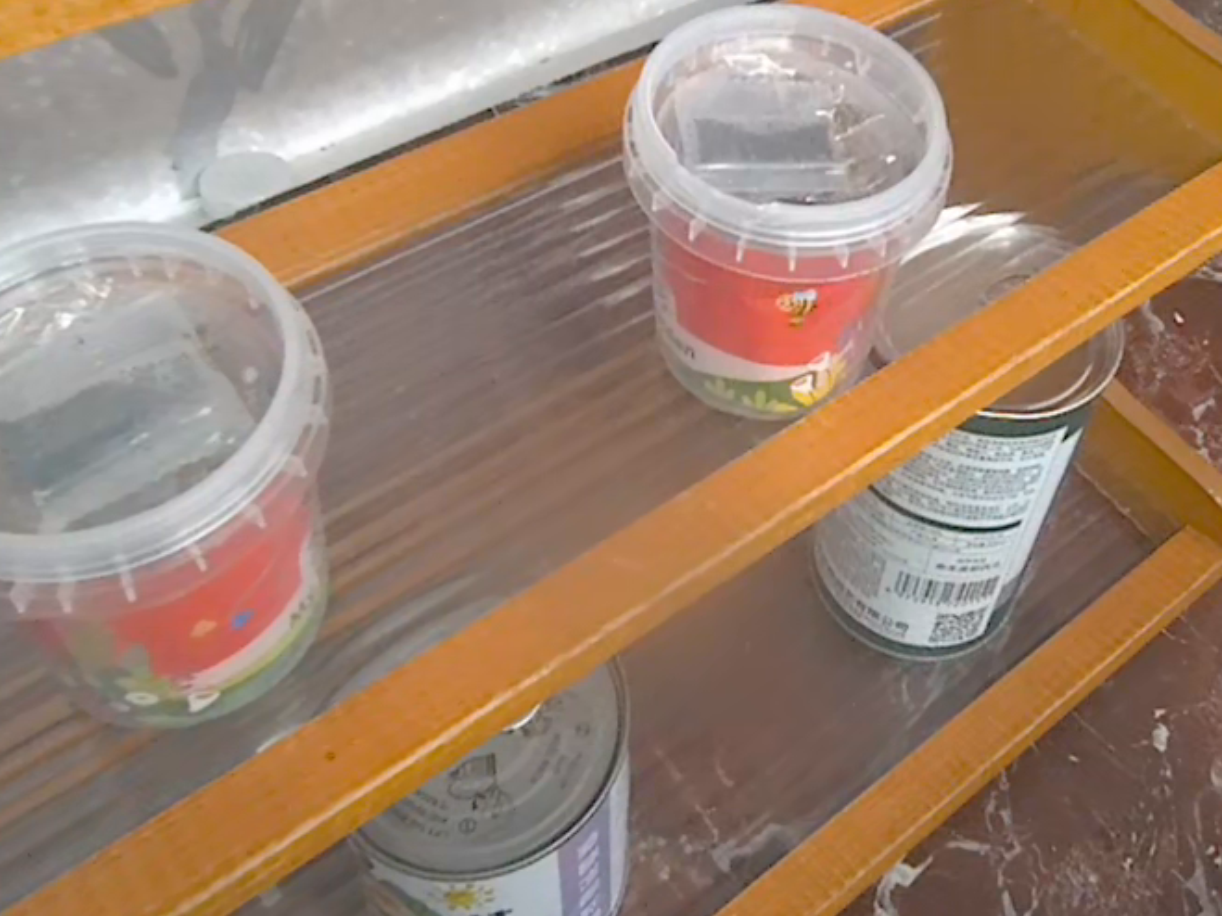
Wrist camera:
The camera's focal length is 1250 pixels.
Ignore everything else; how wide is the red-labelled cup @ 779,114? I need it in centimetres. Write numbers in words. Six centimetres.
What distance is there between the can @ 928,546 and the red-labelled cup @ 779,114? I need it in centimetres. Write numbers in words. Fifteen centimetres.
